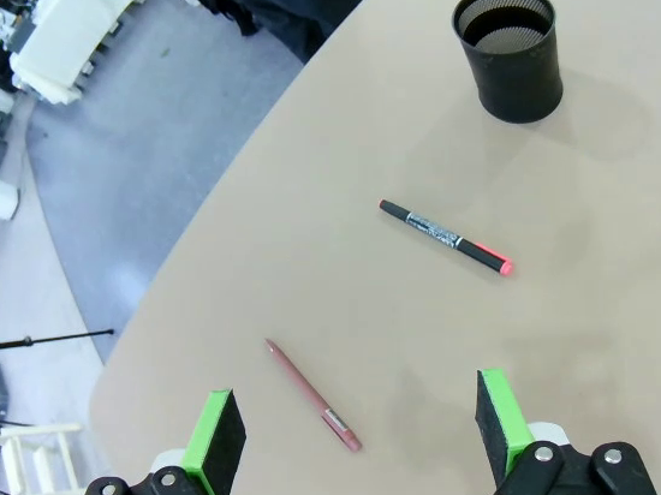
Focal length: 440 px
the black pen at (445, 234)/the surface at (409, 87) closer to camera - The black pen at (445, 234)
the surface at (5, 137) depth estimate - 4.47 meters
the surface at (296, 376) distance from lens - 0.40 meters
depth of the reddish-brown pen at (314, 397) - 0.38 meters
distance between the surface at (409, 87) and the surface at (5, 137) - 6.08 meters
